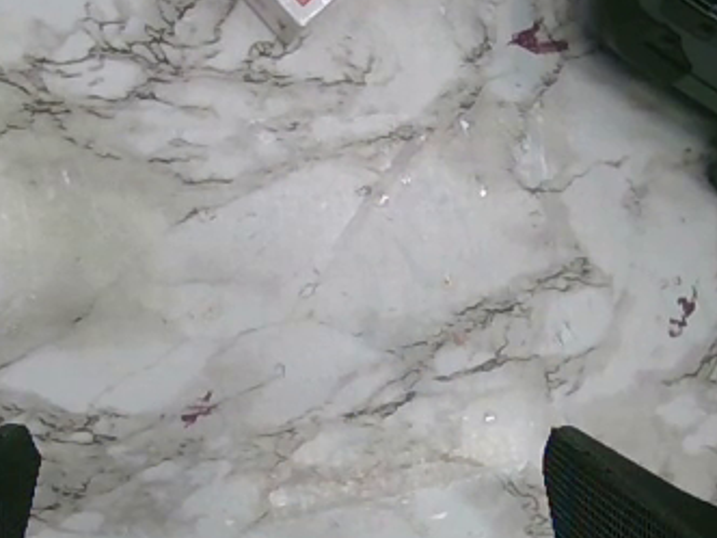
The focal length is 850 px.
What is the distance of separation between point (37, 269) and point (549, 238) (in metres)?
0.200

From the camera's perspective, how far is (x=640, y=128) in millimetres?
376

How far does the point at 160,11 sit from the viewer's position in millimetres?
298

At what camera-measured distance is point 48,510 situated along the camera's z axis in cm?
27.0

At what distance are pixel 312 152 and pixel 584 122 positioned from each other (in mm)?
123

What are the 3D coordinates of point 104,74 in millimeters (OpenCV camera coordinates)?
(-86, -65, 289)

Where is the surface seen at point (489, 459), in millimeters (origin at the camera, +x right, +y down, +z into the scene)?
(52, 76, 336)

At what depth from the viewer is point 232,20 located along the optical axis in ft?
1.011

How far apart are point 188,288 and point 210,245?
0.017 metres

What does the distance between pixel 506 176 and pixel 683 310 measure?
0.105 m

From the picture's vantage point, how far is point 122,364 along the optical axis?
28.3cm

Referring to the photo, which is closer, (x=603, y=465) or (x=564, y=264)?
(x=603, y=465)

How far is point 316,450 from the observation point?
1.010 feet

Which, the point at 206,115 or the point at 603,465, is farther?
the point at 206,115

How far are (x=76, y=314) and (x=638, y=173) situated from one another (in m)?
0.241

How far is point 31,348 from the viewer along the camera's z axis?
0.894ft

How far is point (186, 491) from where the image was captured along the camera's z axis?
28.8 cm

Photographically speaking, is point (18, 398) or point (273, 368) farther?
point (273, 368)

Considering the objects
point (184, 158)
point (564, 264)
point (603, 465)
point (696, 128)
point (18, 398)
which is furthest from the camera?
point (696, 128)

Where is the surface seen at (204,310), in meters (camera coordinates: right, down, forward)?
(-0.054, 0.015, 0.296)

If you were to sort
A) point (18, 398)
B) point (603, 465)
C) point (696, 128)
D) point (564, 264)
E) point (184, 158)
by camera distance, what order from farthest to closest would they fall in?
point (696, 128) → point (564, 264) → point (184, 158) → point (18, 398) → point (603, 465)

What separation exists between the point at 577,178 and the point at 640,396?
0.098m

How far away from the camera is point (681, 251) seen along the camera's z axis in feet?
1.248
